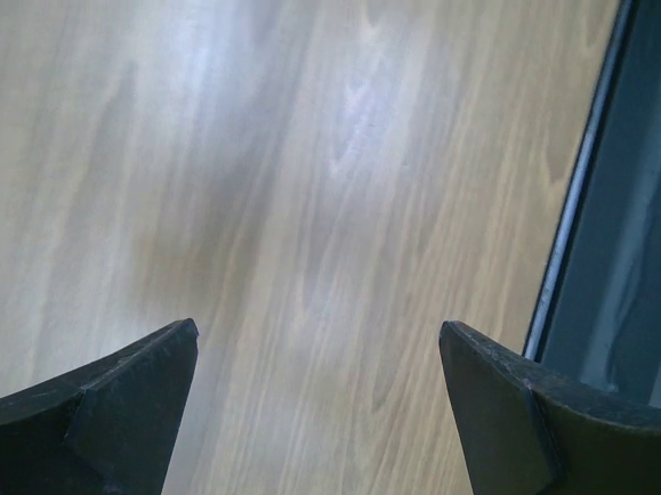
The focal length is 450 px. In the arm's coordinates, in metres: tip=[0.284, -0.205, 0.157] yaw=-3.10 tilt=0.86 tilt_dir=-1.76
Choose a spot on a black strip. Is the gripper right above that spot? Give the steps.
Black strip: at (641, 228)
Going straight down, the gripper lands at: (270, 292)
Gap right in the image ≈ 0.309 m
Gap up in the image ≈ 0.042 m
Image right, in the arm's axes = (cos(yaw), sin(yaw)) = (cos(-3.10), sin(-3.10)) = (-0.999, -0.042)
Image up, in the arm's axes = (-sin(yaw), cos(yaw)) = (0.042, -0.999)
Move = gap right · image right + gap up · image up = 0.309 · (-0.999, -0.042) + 0.042 · (0.042, -0.999) = (-0.307, -0.055) m
Goal = tip + move = (0.284, -0.205) + (-0.307, -0.055) = (-0.023, -0.260) m
Distance to move = √((-0.307)² + (-0.055)²) = 0.312 m
Lined up (within 0.02 m)? 0.312 ≥ 0.02, so no
